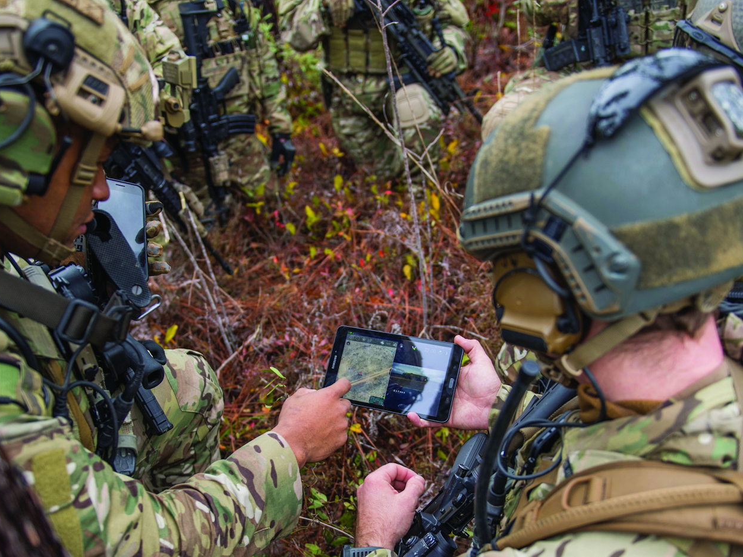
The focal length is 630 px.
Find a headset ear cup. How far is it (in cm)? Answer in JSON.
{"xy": [6, 160], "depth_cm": 59.5}
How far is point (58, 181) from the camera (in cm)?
64.8
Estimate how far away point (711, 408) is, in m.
0.558
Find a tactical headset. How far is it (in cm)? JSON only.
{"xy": [534, 305], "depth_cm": 58.4}
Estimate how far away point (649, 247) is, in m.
0.535
